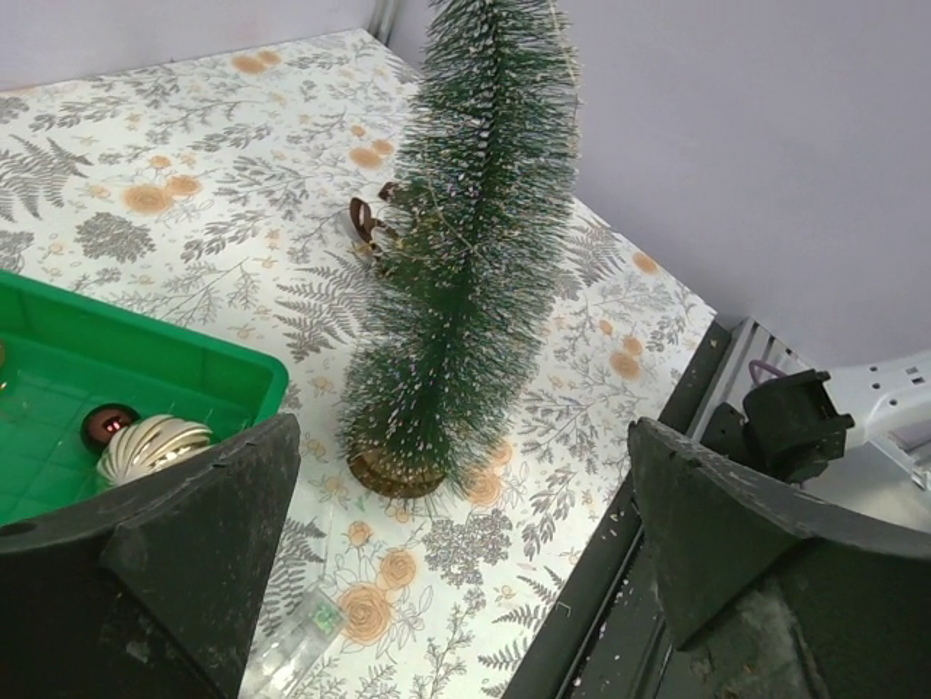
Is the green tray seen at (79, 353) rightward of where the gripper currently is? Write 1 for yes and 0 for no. 0
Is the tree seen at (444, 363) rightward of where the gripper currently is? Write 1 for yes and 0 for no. 0
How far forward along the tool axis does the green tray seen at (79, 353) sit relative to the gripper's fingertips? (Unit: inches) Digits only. 7
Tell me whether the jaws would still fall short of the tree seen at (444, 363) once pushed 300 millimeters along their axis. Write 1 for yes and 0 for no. 0
